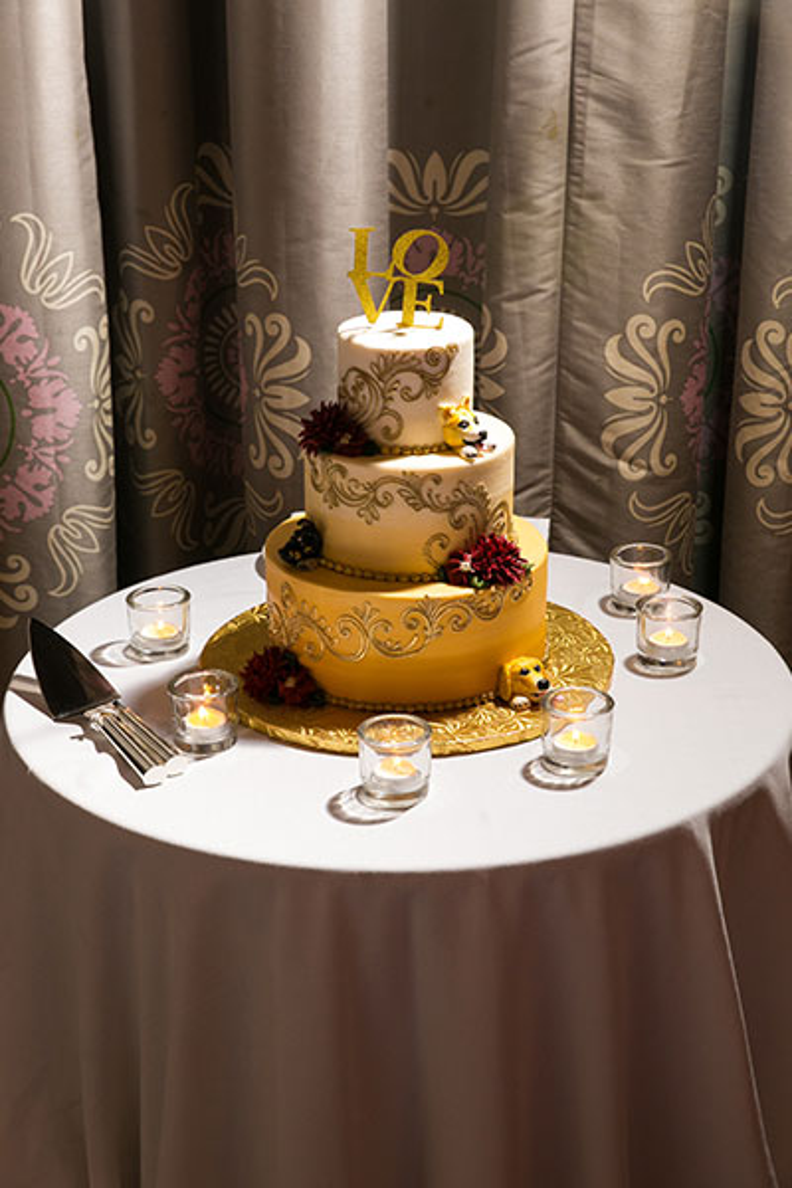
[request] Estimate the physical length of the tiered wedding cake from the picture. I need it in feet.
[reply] Judging from the image, the tiered wedding cake is about 1.2ft long.
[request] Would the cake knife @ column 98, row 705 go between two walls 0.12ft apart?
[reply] no
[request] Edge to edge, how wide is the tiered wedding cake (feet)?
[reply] Width-wise, the tiered wedding cake comes in at 0.8ft.
